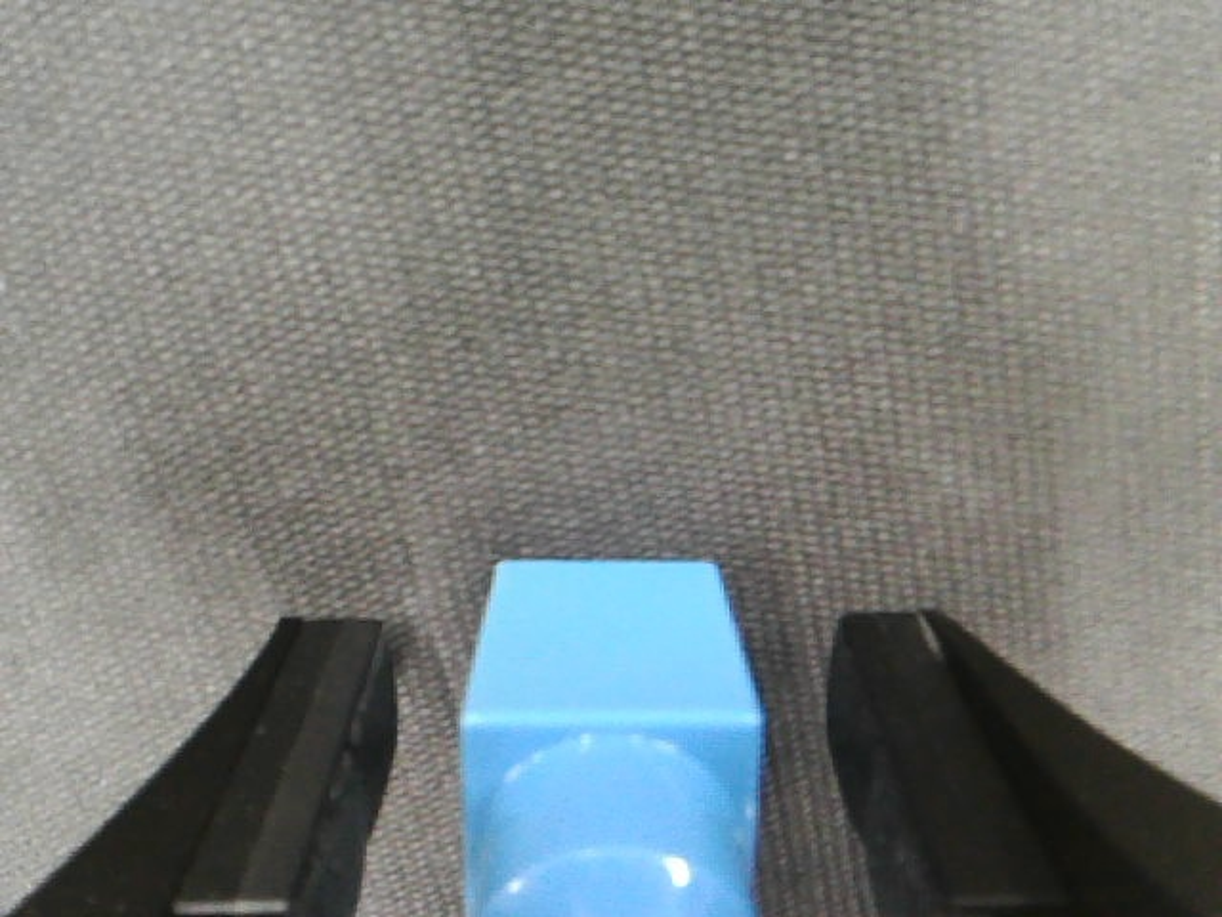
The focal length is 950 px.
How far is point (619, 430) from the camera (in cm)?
12.3
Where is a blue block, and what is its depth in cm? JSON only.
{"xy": [613, 717], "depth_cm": 9.4}
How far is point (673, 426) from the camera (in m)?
0.123
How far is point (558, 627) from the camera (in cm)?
10.9
